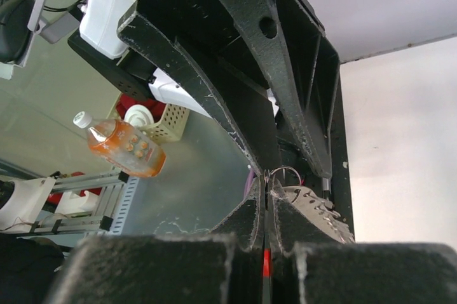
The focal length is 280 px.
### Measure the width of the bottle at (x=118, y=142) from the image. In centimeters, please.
8.8 centimeters

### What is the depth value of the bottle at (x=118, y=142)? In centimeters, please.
55.4 centimeters

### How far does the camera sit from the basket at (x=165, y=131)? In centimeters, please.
64.7 centimeters

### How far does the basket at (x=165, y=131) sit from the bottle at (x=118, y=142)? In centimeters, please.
11.5 centimeters

